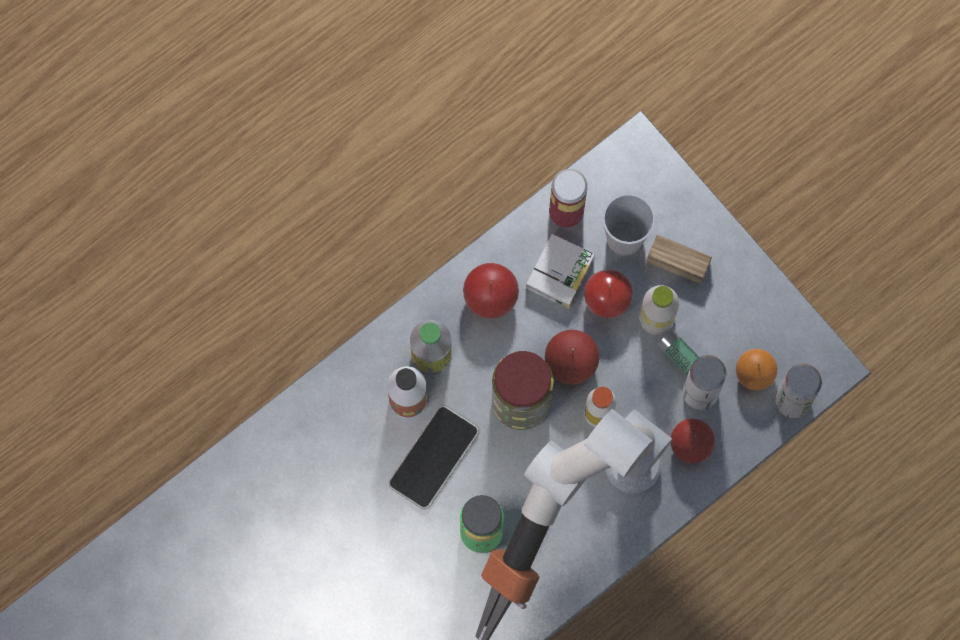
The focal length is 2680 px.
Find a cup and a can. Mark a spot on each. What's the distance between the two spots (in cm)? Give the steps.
Cup: at (628, 223), depth ≈ 405.3 cm
Can: at (704, 382), depth ≈ 385.8 cm
Gap in the image plane ≈ 25.6 cm
Depth gap = 405.3 − 385.8 = 19.5 cm
Distance = √(gap in the image plane² + depth gap²) = √(25.6² + 19.5²) = 32.2 cm
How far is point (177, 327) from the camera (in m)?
4.633
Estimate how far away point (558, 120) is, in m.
4.731
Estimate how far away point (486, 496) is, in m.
3.806
